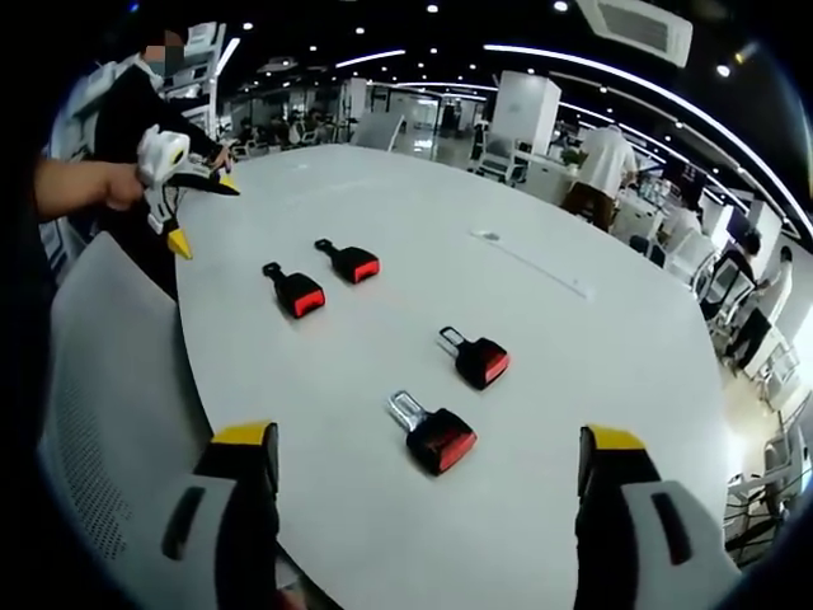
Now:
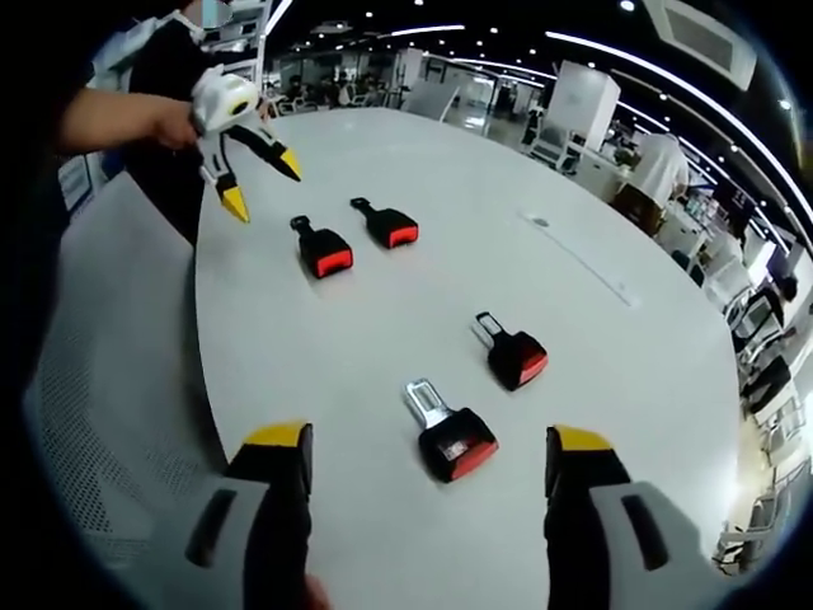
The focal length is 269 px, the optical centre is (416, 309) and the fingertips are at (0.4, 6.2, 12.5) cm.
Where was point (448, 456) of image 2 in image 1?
[435, 452]
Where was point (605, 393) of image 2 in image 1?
[571, 379]
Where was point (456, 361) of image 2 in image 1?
[426, 371]
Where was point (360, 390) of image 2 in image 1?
[347, 408]
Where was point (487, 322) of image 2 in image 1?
[450, 335]
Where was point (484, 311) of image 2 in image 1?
[447, 326]
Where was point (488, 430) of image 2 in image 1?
[465, 424]
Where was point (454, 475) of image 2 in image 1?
[441, 468]
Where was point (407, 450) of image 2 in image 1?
[395, 453]
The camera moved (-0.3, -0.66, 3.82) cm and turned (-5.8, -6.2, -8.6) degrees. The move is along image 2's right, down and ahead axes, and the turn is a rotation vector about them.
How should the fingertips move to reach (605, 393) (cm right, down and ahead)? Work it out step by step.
Same point in image 1: (571, 379)
Lens distortion: too large to triangulate
Depth by eye ≈ 24.6 cm
Right of the camera ≈ 22.0 cm
Down from the camera ≈ 9.7 cm
From the fingertips = (right, down, depth) - fingertips = (22.0, 9.7, 24.6) - (0.4, 6.2, 12.5) = (21.6, 3.5, 12.1) cm
Between the fingers? no
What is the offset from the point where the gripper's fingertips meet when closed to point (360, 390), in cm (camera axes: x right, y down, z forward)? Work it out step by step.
Same point in image 1: (347, 408)
Lens distortion: too large to triangulate
Depth by eye ≈ 22.1 cm
Right of the camera ≈ -4.8 cm
Down from the camera ≈ 7.0 cm
From the fingertips = (right, down, depth) - fingertips = (-4.8, 7.0, 22.1) - (0.4, 6.2, 12.5) = (-5.2, 0.8, 9.6) cm
Between the fingers? no
